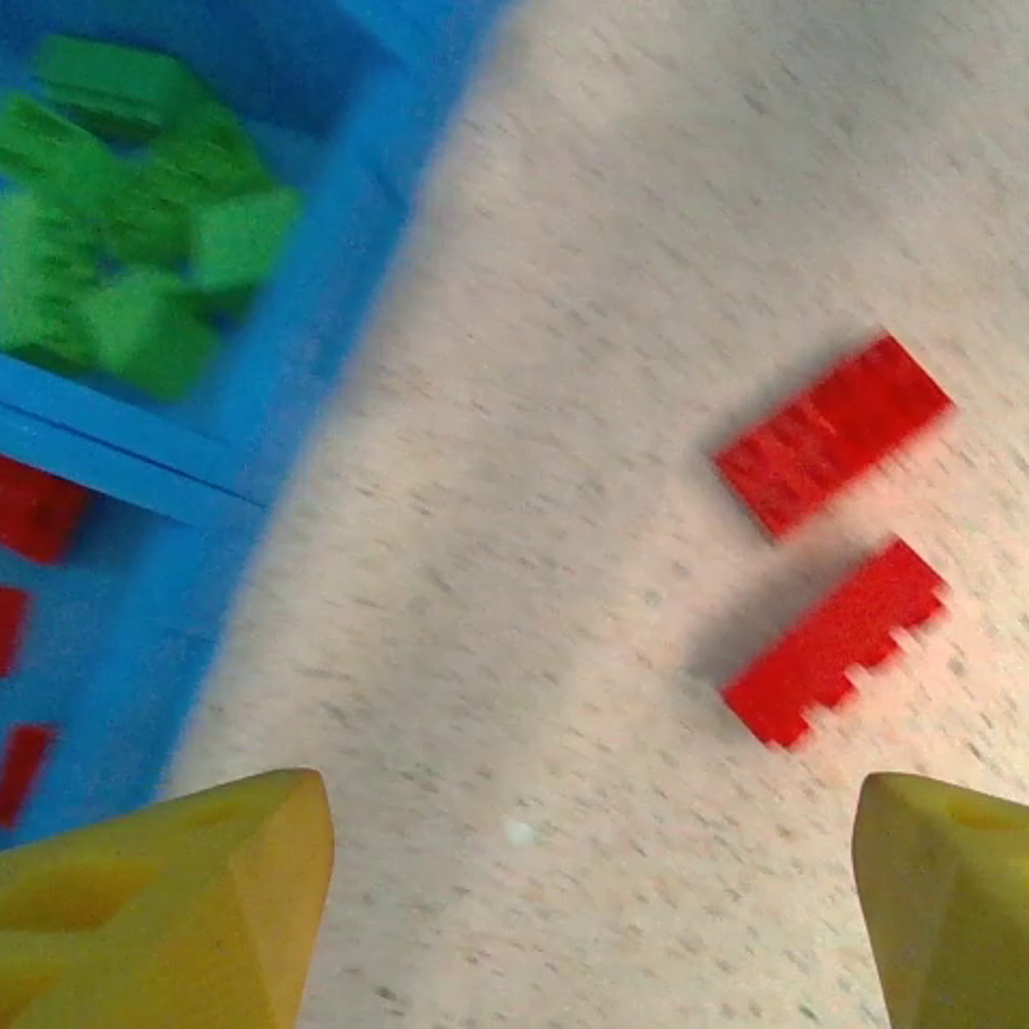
Prompt: Width across the green brick @ column 155, row 344, please. Use a full sentence.
Response: Side to side, the width of the green brick @ column 155, row 344 is about 3.6 cm.

Prompt: Give the depth of the blue tray @ column 346, row 86 relative to the camera. Use a full sentence.
Response: The distance between the lens and the blue tray @ column 346, row 86 is 27.7 cm.

